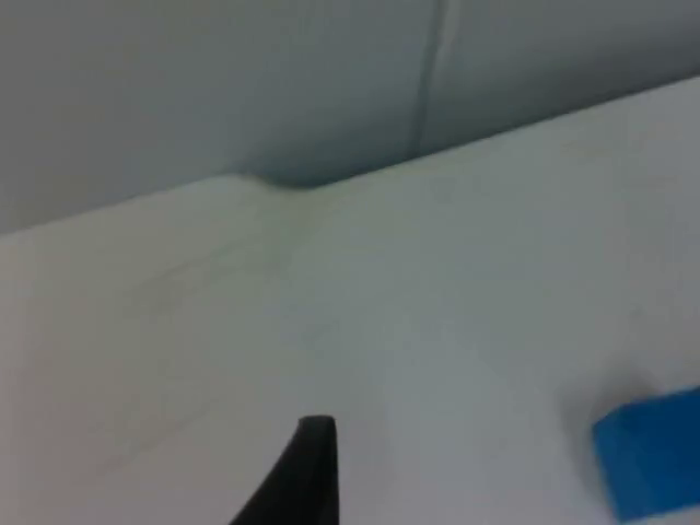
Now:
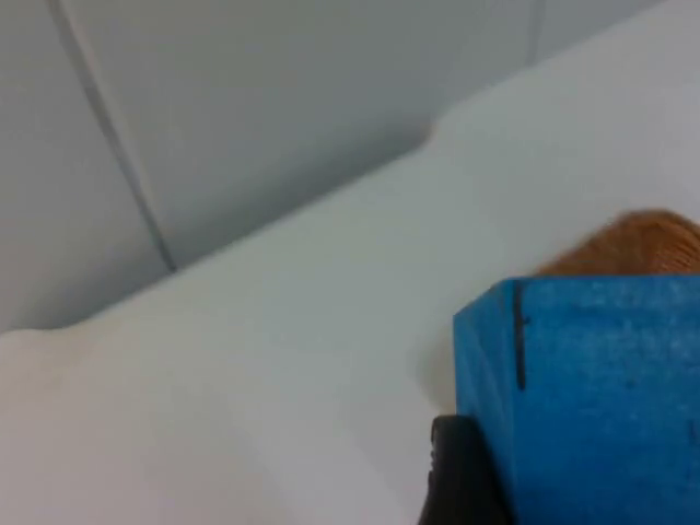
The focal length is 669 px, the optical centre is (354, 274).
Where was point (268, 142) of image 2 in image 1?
[611, 25]
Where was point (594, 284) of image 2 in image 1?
moved
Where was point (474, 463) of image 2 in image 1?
on the gripper
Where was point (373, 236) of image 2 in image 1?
out of view
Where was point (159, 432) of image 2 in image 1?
[421, 366]
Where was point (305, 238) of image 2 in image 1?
[619, 164]
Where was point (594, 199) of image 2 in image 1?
out of view
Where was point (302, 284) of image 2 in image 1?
[610, 225]
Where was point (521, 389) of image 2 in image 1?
moved
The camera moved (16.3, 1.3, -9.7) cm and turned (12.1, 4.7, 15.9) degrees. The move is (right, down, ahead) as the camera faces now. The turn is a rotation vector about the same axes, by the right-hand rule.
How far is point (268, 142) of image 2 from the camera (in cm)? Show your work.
In image 1: (611, 25)
Lens distortion: small
Corrected for the turn = (611, 25) rotated by (-12.1, -4.7, -15.9) degrees = (485, 131)
Disparity in x = 485 - 268 = 217 px
Pixels from centre = 485 - 354 = 131 px
Depth = (focal length * move right - pixels from centre * move ahead) / disparity = (669 * 16.3 - 131 * (-9.7)) / 217 = (10904.7 - (-1270.7)) / 217 = 12175.4 / 217 = 56.1 cm
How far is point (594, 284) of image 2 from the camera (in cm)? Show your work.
In image 1: it moved, so can't triangulate
Depth by eye ≈ 9.2 cm
